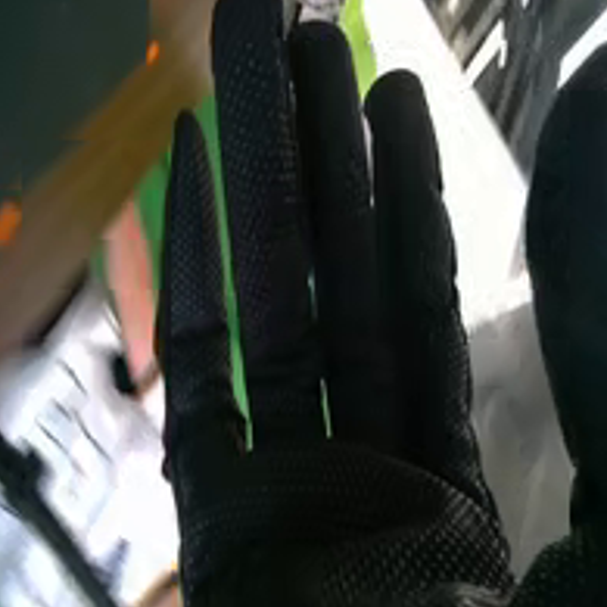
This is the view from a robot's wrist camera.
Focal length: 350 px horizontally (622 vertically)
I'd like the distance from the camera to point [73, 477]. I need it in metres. Roughly 0.685 m
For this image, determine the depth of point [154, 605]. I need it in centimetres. Roughly 72.3 cm
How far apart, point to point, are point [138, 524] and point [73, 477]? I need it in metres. Roughly 0.127 m
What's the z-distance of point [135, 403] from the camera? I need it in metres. Roughly 0.742 m
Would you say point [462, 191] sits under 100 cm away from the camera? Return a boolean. False
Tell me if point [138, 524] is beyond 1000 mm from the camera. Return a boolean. False
